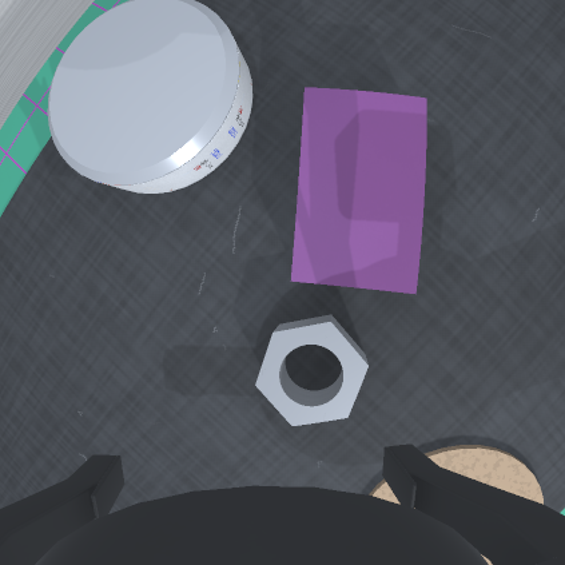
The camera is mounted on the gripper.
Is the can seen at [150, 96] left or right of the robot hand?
Left
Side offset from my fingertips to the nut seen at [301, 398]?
Right by 2.0 cm
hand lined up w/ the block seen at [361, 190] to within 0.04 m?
No
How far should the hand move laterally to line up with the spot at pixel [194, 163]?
Left by 2.1 cm
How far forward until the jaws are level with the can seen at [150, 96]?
3.8 cm
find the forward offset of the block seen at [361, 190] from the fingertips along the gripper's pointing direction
2.9 cm
